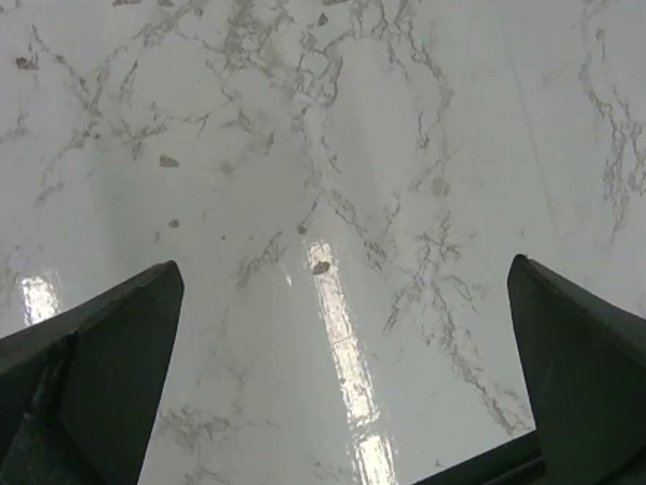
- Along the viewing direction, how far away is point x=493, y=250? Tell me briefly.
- The z-distance from the camera to point x=493, y=250 is 37.4 cm.
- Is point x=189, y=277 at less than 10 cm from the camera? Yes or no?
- no
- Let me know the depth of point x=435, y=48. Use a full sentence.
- From the look of it, point x=435, y=48 is 36.6 cm from the camera.
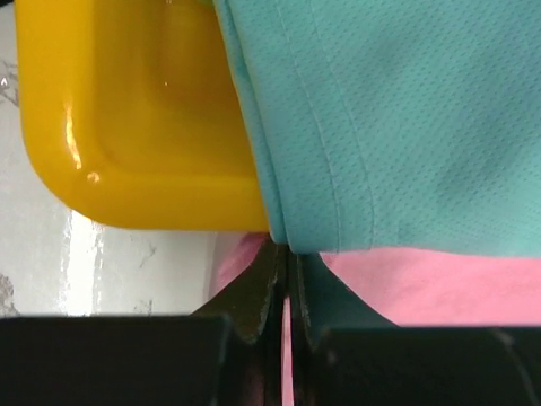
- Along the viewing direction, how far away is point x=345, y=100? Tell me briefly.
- The z-distance from the camera to point x=345, y=100 is 8.8 cm.
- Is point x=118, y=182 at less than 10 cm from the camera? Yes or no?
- yes
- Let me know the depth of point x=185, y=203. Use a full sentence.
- From the look of it, point x=185, y=203 is 8.6 cm from the camera.
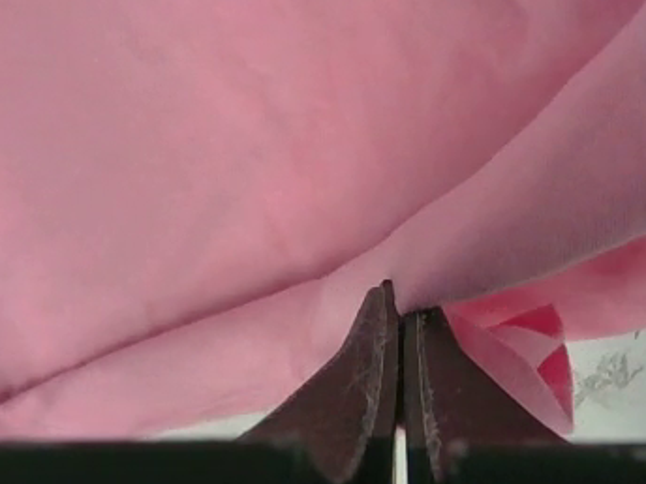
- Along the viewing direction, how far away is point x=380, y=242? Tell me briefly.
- The z-distance from the camera to point x=380, y=242 is 27.7 cm.
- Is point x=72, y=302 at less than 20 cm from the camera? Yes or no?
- no
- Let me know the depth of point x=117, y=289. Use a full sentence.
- From the look of it, point x=117, y=289 is 37.3 cm from the camera.
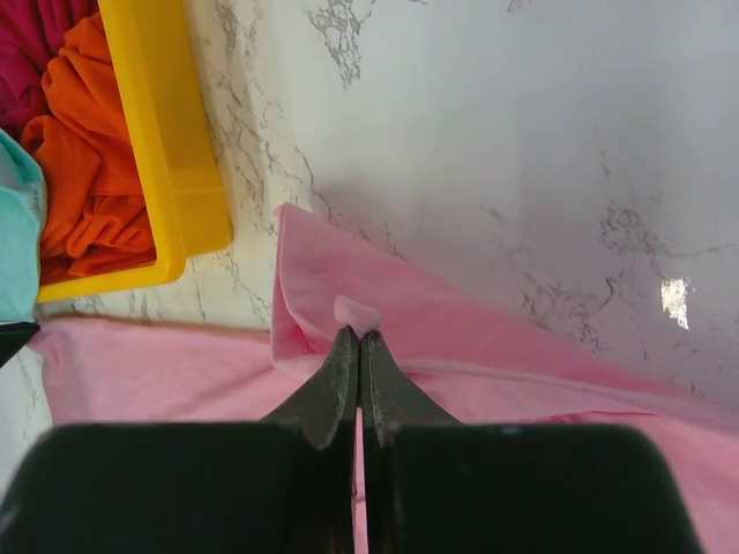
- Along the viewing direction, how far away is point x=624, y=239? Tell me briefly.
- The z-distance from the camera to point x=624, y=239 is 19.0 cm.
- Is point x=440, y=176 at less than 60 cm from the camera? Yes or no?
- yes
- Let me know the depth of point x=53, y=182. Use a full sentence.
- From the look of it, point x=53, y=182 is 26.8 cm from the camera.
